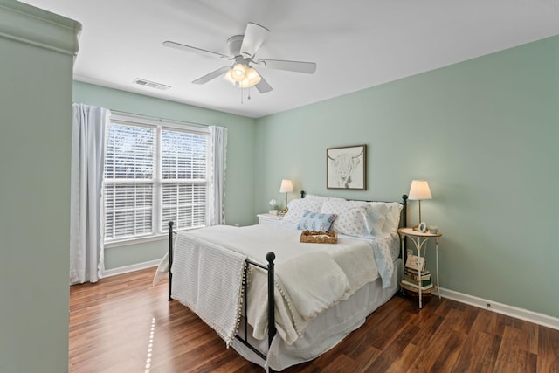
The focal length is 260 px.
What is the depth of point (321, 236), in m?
2.693
